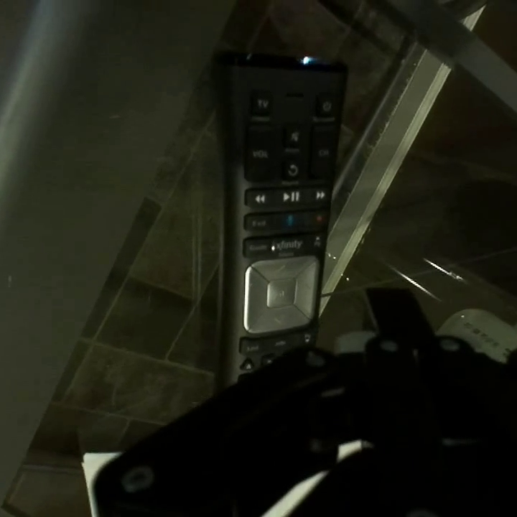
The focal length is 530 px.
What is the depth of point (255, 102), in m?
0.190
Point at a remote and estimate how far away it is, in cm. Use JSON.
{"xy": [280, 215], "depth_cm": 20.8}
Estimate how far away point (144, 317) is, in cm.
23.9
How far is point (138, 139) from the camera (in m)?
0.207
